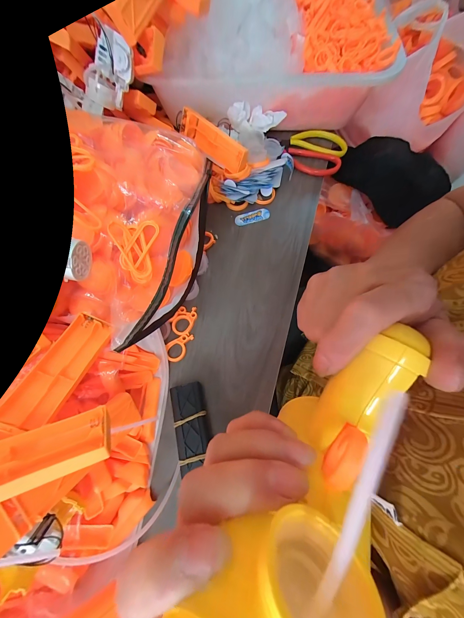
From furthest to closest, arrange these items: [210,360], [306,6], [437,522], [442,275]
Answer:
1. [306,6]
2. [210,360]
3. [442,275]
4. [437,522]

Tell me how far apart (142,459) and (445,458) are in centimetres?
22.8

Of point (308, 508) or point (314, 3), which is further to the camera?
point (314, 3)

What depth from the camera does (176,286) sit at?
25.5 centimetres

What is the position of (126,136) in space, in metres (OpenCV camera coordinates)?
(-0.116, -0.191, 0.253)

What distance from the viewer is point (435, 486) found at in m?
0.12

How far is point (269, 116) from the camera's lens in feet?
1.11

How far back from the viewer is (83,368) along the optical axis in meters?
0.20

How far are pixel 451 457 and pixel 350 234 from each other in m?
0.46

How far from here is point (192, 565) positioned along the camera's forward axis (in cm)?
6.6

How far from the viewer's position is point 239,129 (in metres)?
0.36

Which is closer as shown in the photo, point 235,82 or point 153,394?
point 153,394

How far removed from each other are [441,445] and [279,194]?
32.9 cm

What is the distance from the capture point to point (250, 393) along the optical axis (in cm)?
25.0

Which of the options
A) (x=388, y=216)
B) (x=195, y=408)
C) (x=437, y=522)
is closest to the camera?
(x=437, y=522)

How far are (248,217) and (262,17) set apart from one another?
0.24 meters

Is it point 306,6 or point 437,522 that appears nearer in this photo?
point 437,522

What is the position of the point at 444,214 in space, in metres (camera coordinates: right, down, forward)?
(0.208, -0.092, 0.225)

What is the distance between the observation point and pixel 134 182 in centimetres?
24.7

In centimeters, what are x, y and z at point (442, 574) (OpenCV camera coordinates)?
(9.9, 12.6, 10.9)

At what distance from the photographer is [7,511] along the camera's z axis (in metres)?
0.13

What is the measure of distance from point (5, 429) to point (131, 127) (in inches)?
12.21

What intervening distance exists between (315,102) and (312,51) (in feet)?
0.19
